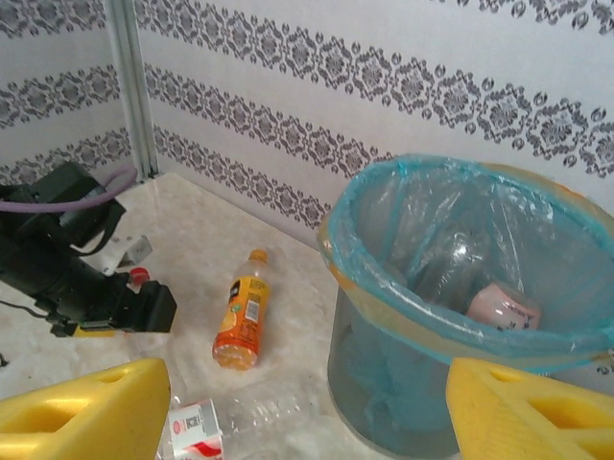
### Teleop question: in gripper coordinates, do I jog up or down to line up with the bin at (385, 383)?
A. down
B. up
A.

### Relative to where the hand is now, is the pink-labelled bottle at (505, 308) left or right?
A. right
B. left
A.

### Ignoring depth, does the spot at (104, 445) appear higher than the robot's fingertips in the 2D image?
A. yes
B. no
B.

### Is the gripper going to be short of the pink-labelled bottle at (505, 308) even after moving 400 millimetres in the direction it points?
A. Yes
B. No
B.

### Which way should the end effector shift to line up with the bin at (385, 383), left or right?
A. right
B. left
A.

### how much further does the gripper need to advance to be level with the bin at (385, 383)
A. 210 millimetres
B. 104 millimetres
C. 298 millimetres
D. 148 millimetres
A.

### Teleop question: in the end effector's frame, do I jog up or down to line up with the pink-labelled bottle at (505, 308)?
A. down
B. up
A.

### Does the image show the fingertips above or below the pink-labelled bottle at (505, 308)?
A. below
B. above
A.

